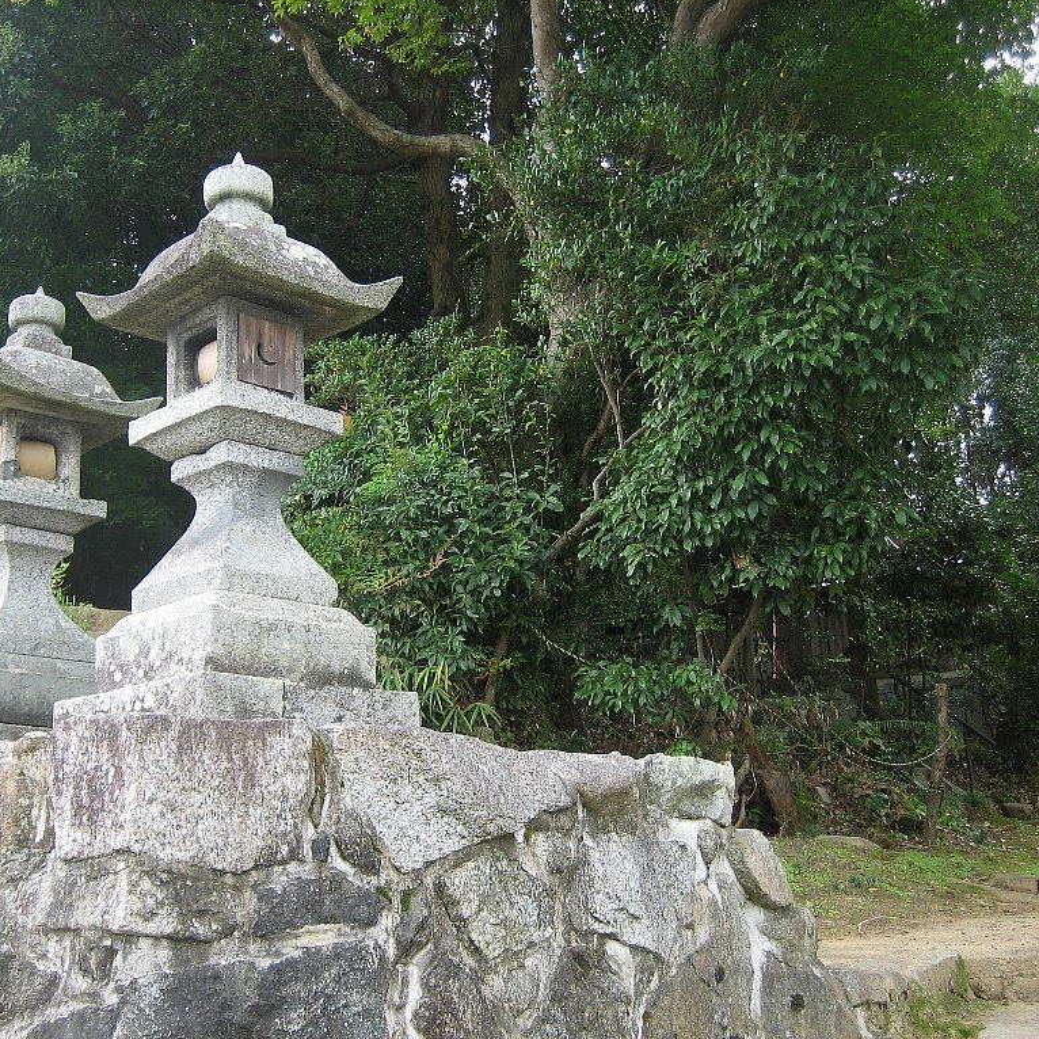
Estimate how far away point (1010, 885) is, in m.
6.902
